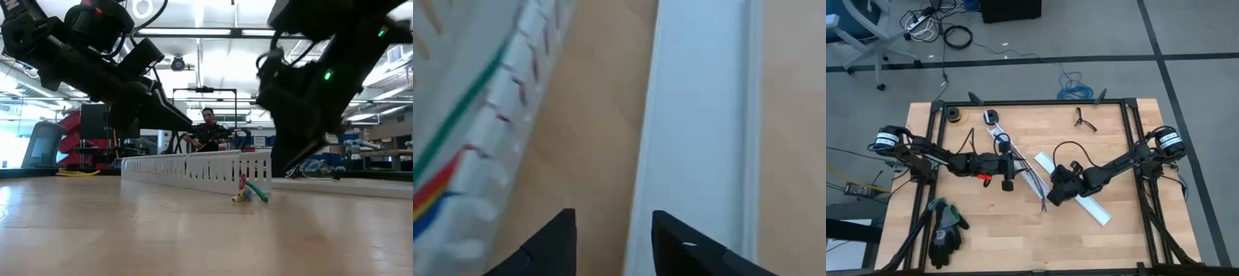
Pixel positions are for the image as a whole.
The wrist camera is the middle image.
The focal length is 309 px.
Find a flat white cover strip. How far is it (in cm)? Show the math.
Location: (692, 142)
Edge pixels: (638, 163), (758, 179)
Apparent size = √((758 - 638)² + (179 - 163)²) = 121 px
Actual size ≈ 5.7 cm
Depth = focal length · actual size / apparent size = 309 · 5.7 / 121 = 14.6 cm
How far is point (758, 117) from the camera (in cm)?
15.1
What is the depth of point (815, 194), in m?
0.141
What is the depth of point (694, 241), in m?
0.077
